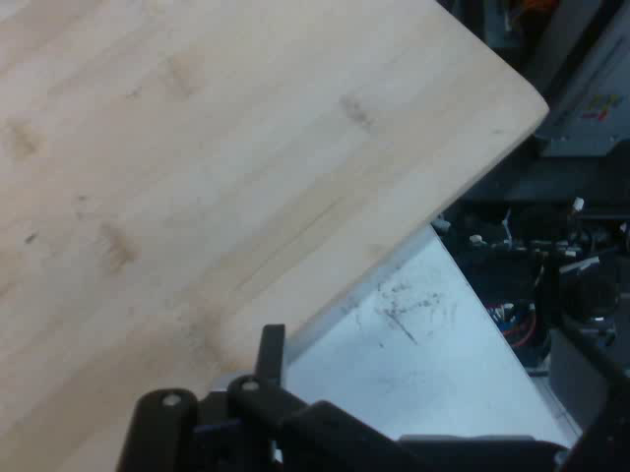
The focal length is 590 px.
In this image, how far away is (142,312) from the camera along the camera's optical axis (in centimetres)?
25.8

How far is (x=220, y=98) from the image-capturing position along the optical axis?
0.961 feet

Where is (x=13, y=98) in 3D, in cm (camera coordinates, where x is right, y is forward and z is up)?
(-15.0, 29.8, 6.8)

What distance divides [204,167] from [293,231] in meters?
0.054

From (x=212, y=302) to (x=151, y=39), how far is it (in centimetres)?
14.5

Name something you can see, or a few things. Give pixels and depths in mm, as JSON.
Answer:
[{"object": "cutting board", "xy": [216, 166], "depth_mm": 280}]

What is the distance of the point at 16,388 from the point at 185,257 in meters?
0.087

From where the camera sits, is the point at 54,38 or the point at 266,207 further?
the point at 54,38

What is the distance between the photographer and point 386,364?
264mm

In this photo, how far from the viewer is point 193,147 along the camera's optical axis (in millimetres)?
284

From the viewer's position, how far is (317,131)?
285 mm

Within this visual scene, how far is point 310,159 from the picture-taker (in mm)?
280

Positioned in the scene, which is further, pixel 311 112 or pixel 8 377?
pixel 311 112

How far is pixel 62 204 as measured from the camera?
0.278 m

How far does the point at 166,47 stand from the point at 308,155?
96 millimetres

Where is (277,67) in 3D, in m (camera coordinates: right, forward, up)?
(-0.019, 0.298, 0.084)

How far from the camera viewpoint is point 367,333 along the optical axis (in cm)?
26.8

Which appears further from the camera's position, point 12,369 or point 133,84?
point 133,84
